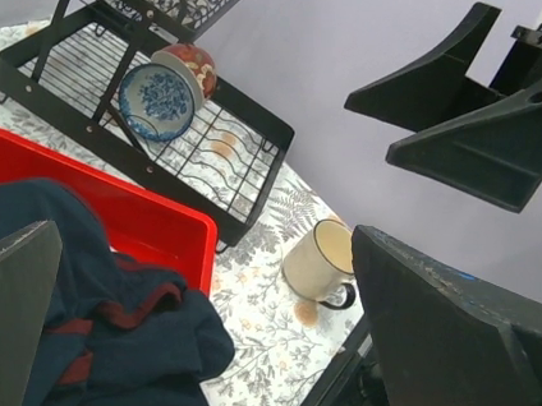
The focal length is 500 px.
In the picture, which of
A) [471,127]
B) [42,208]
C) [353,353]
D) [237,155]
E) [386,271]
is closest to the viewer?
[386,271]

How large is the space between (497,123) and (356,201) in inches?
25.65

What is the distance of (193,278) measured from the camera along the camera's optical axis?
1.877ft

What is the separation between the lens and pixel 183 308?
0.49 meters

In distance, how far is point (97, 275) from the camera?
45.2cm

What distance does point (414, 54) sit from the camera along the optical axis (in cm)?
78.8

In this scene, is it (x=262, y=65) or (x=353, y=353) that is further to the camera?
(x=262, y=65)

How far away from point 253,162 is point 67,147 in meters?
0.31

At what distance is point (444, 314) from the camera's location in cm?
9.8

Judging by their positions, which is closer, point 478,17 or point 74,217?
point 478,17

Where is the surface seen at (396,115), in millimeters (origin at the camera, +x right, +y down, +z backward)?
(92, -65, -381)

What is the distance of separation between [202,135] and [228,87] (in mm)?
112

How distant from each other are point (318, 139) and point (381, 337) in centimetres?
81.5

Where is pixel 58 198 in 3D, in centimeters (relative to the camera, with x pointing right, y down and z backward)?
(-20.0, -0.4, -45.2)

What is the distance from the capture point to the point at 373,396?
0.67 m

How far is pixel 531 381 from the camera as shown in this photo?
0.07 m

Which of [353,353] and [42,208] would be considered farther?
[353,353]

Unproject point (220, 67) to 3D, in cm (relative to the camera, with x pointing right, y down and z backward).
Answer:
(-10.1, -27.1, -98.2)

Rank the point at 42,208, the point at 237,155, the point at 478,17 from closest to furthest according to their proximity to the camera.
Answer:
the point at 478,17
the point at 42,208
the point at 237,155

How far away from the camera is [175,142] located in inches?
30.41

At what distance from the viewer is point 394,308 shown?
12.2 cm

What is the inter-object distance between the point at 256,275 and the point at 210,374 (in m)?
0.27

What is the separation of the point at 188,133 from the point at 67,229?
0.39 m
